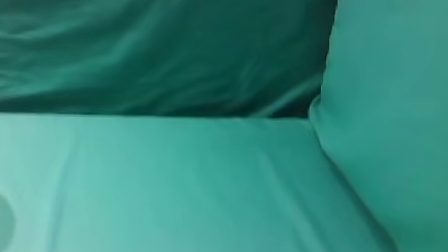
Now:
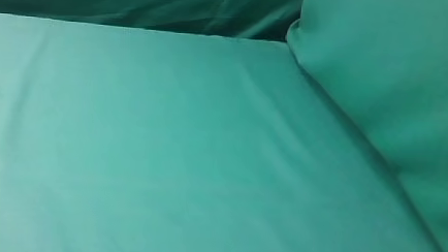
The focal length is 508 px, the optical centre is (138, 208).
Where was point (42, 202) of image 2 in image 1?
out of view
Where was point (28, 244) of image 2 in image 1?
out of view
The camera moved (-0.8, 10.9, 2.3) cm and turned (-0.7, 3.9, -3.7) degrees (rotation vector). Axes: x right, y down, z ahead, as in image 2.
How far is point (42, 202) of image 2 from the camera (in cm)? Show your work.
In image 1: out of view, so can't triangulate
Depth by eye: about 37.1 cm
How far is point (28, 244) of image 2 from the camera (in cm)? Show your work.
In image 1: out of view, so can't triangulate
Depth by eye: about 33.5 cm
